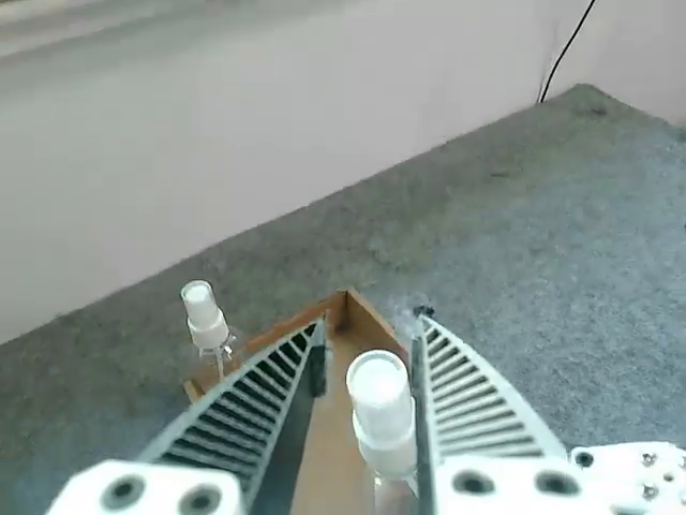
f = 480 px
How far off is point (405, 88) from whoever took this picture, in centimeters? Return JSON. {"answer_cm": 56.4}
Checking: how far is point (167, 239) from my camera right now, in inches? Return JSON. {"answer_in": 19.8}
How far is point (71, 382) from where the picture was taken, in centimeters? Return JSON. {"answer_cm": 43.4}
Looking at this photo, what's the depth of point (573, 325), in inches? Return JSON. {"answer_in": 16.4}
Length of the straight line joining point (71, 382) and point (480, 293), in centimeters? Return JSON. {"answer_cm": 38.0}
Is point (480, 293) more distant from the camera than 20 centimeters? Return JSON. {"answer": true}
